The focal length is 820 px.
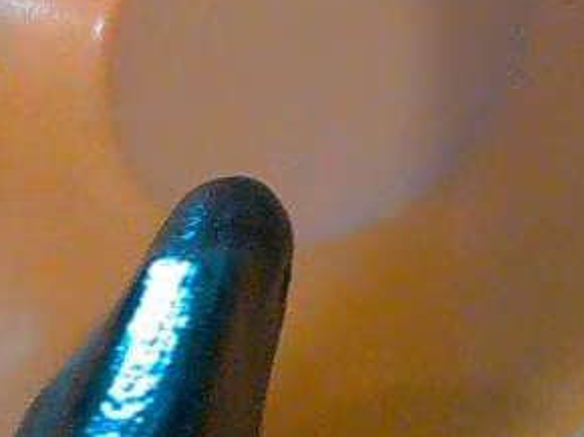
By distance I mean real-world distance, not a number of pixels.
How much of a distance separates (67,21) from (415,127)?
0.087 metres

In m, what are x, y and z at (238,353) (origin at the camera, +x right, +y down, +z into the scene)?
(-0.004, 0.011, 0.071)

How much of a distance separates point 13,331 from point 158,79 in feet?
0.188

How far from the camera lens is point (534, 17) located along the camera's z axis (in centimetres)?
12.2

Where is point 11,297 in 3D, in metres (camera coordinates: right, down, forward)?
(-0.049, 0.013, 0.149)

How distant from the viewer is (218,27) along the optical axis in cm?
16.5

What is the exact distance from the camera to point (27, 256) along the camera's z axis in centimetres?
15.5

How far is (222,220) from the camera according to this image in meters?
0.083

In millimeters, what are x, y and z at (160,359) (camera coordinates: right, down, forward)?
(-10, 11, 67)

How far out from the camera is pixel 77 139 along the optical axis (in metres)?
0.172

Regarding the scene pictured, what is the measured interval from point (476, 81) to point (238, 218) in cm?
6.1

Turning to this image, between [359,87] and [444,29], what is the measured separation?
1.8cm

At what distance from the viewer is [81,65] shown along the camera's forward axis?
179 mm

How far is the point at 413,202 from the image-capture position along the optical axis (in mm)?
128

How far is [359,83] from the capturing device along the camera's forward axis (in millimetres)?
144

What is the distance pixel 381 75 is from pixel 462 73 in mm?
16

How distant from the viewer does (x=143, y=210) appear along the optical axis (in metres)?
0.162
